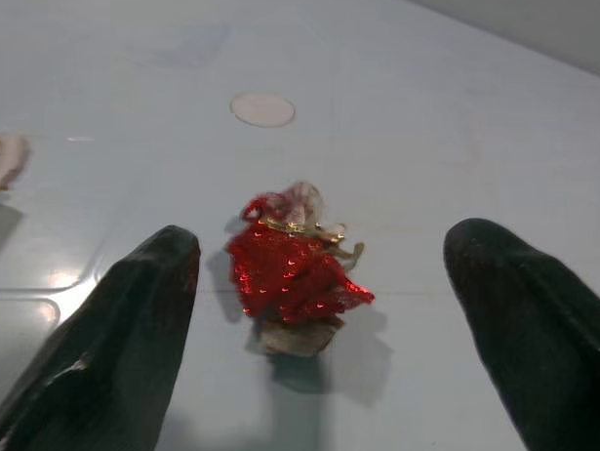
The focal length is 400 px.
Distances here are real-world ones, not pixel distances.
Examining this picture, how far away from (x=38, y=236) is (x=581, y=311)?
0.210 meters

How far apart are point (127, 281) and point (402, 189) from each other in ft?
0.705

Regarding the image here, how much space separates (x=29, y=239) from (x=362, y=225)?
169 mm

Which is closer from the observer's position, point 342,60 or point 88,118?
point 88,118

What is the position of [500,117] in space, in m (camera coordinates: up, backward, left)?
(0.097, -0.352, -0.180)

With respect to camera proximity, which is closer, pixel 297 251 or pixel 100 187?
pixel 297 251

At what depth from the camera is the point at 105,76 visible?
0.958ft

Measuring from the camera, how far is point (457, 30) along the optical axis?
0.510 m

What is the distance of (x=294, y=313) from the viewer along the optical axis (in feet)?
0.500

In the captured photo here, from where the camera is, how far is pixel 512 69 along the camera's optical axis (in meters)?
0.442

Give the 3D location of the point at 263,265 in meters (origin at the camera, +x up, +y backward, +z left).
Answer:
(-0.016, -0.162, 0.015)

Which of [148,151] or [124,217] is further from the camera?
[148,151]

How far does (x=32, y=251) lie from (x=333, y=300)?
0.140m

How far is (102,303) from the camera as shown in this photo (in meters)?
0.065

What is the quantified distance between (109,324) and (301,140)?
23.0 centimetres

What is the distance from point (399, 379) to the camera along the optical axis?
168 millimetres

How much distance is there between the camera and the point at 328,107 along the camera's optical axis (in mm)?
312

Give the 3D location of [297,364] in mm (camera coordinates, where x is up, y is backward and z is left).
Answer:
(-58, -167, 1)

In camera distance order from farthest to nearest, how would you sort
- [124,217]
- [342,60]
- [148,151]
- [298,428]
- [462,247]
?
[342,60]
[148,151]
[124,217]
[298,428]
[462,247]

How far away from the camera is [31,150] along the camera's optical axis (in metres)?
0.224

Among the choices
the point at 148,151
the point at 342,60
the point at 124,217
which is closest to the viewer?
the point at 124,217

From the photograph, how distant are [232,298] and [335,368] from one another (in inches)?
2.18

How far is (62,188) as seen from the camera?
0.686 ft
